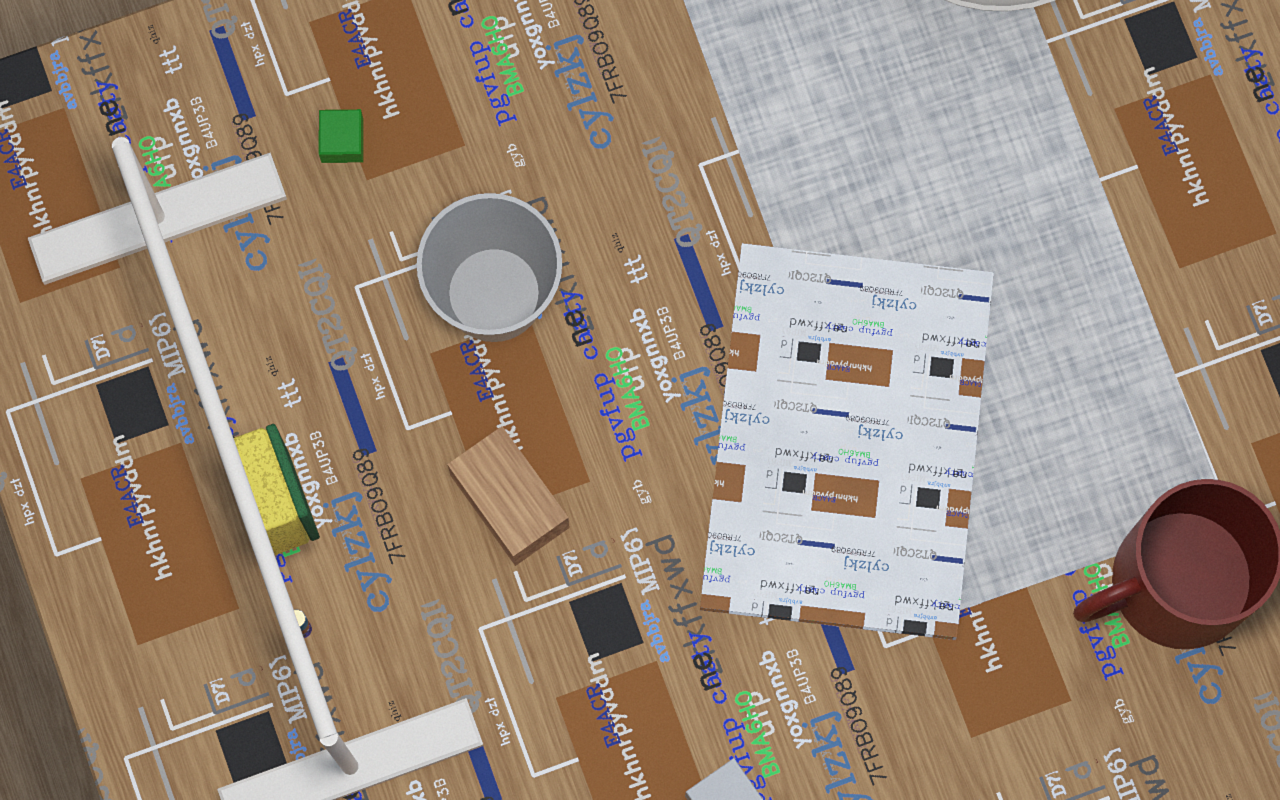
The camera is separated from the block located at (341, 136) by 7.4 ft.
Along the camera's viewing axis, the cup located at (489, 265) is 7.5 ft out.
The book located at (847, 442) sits 7.4 ft from the camera.
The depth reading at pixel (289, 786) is 7.2 ft.
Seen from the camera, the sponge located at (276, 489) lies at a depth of 6.8 ft.
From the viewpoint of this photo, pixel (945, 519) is 7.3 ft away.
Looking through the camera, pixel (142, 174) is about 7.1 ft away.
